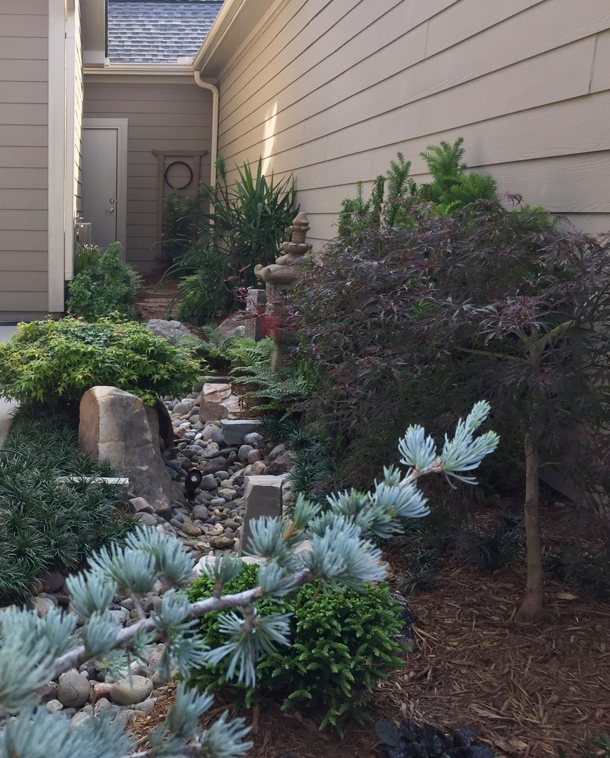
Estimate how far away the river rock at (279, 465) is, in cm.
432.0
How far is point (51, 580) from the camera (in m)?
3.047
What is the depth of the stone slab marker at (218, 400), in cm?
547.7
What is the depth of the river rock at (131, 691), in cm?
235.4
